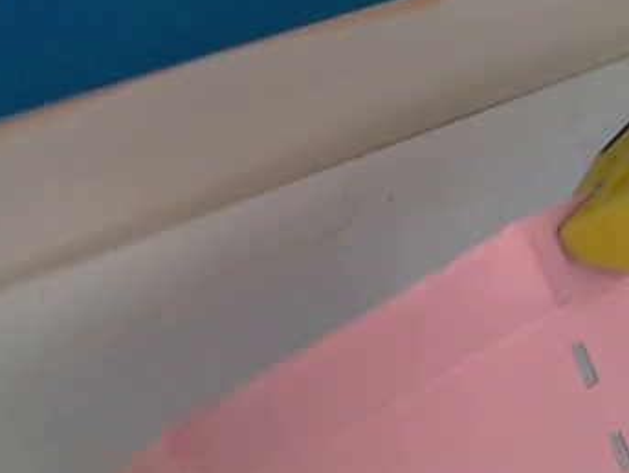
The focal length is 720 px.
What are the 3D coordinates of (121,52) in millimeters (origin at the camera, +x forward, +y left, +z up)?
(438, 118, 113)

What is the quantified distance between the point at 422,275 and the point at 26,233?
277 millimetres

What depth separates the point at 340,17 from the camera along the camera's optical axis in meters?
0.514

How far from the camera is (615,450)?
0.292 metres

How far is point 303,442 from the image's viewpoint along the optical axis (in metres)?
0.257

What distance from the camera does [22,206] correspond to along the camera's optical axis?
1.530 ft

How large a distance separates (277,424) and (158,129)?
0.289 metres

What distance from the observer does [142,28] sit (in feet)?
1.424

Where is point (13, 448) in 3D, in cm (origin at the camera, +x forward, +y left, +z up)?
(41.5, 17.8, -12.5)

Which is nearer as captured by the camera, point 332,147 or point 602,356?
point 602,356

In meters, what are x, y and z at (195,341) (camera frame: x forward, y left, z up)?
(0.472, 0.079, -0.070)

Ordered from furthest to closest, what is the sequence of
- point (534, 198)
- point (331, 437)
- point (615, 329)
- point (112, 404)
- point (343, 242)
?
point (534, 198) > point (343, 242) > point (112, 404) > point (615, 329) > point (331, 437)

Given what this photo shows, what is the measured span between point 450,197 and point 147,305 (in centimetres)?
25.0

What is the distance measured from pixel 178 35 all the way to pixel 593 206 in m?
0.297

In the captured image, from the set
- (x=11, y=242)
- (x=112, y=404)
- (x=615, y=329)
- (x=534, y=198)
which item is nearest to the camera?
(x=615, y=329)

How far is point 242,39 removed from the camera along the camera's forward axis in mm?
481

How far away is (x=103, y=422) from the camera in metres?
0.428

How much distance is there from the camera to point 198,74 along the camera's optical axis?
478mm

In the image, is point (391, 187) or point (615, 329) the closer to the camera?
point (615, 329)

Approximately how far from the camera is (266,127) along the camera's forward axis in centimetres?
54.1

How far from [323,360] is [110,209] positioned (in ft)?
0.998

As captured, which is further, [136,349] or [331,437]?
[136,349]

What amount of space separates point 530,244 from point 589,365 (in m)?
0.059
